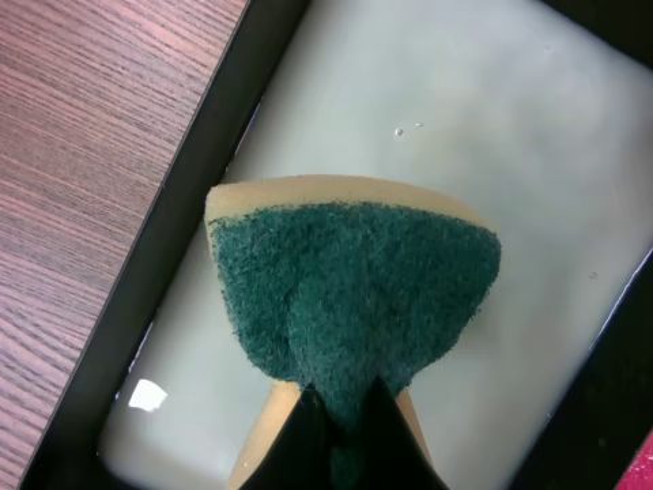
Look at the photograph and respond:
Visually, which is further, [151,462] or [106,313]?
[151,462]

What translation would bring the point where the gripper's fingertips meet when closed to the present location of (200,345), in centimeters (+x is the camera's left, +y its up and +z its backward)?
(5.7, -0.8, -9.3)

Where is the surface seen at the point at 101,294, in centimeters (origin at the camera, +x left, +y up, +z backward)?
(9.3, -2.1, -18.8)

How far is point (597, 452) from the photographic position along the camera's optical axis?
161mm

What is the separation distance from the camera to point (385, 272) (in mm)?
86

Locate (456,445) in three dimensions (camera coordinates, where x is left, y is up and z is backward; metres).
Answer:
(-0.058, -0.089, -0.192)

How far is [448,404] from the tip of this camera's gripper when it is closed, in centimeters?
11.3

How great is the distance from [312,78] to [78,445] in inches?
6.73

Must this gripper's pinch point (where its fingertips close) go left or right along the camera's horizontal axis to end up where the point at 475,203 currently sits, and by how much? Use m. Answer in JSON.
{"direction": "right", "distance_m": 0.057}

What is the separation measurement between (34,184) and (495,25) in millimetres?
195

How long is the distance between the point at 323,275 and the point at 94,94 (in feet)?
0.477

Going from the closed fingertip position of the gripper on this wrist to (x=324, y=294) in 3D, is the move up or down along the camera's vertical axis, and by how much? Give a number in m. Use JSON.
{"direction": "up", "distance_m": 0.024}

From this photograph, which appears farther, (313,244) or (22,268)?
(22,268)

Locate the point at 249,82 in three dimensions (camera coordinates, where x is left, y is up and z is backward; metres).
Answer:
(0.027, 0.058, -0.158)

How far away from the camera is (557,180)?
6.96 inches

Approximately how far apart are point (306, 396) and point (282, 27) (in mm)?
132

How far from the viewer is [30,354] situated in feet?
0.630

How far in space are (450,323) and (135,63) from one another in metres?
0.159

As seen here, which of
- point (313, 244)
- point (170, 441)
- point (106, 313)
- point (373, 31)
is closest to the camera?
point (313, 244)

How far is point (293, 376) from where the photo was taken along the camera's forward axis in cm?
9.0

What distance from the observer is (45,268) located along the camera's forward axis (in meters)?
0.187

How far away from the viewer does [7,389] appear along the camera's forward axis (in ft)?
0.638

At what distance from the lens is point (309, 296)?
8.6 cm

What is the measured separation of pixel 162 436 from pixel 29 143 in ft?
0.434

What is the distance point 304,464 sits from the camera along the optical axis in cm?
6.2

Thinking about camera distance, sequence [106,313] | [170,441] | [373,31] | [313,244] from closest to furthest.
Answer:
[313,244] → [106,313] → [373,31] → [170,441]
